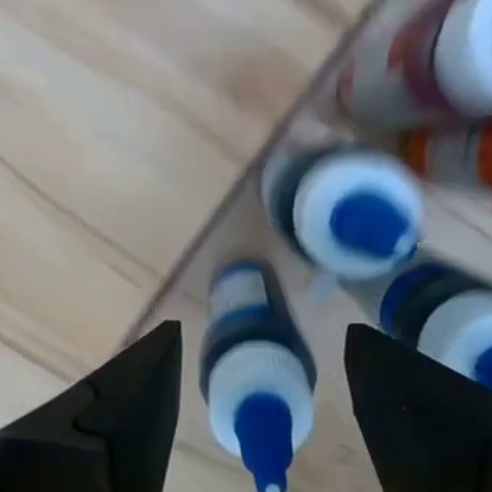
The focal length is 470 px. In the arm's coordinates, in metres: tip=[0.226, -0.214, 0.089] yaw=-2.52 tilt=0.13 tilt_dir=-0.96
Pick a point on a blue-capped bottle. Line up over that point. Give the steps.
Blue-capped bottle: pixel (257, 390)
Going straight down, the gripper lands at: (257, 295)
Offset right in the picture: about -0.003 m
Offset up in the picture: about -0.014 m
Picture right, in the arm's axes = (cos(yaw), sin(yaw)) = (cos(-2.52), sin(-2.52)) = (-0.813, -0.582)
Picture up, in the arm's axes = (-sin(yaw), cos(yaw)) = (0.582, -0.813)
Move = offset right * picture right + offset up * picture up = -0.003 * (-0.813, -0.582) + (-0.014) * (0.582, -0.813) = (-0.006, 0.013) m
Target = tip + move = (0.226, -0.214) + (-0.006, 0.013) = (0.220, -0.201) m
Distance to move = sqrt((-0.006)^2 + 0.013^2) = 0.014 m
Already lined up (within 0.02 m)? 0.014 < 0.02, so yes
